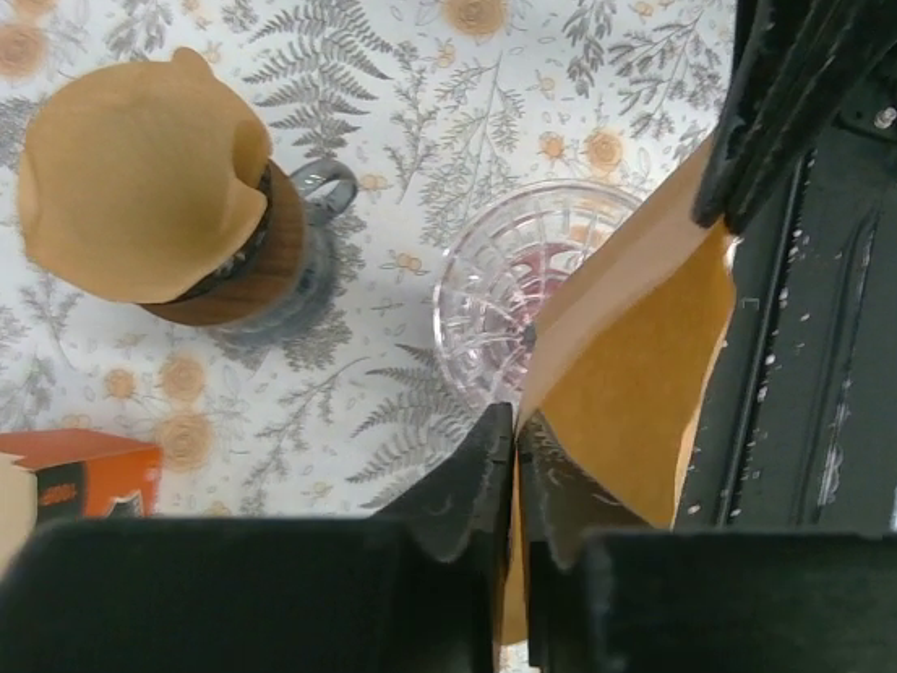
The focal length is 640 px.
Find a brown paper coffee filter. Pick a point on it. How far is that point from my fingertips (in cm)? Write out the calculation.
Where the fingertips would meet: pixel (513, 422), depth ≈ 14.9 cm
Brown paper coffee filter: pixel (146, 156), depth ≈ 28.3 cm
Forward = object depth - fingertip depth = 28.3 - 14.9 = 13.4 cm
Right of the fingertips ≈ -16.7 cm
Down from the fingertips ≈ -10.2 cm
Total distance = √(forward² + right² + down²) = √(13.4² + (-16.7)² + (-10.2)²) = 23.7 cm
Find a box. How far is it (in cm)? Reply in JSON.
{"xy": [62, 472], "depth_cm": 30.0}
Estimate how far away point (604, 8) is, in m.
0.480
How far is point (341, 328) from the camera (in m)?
0.431
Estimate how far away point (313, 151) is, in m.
0.442
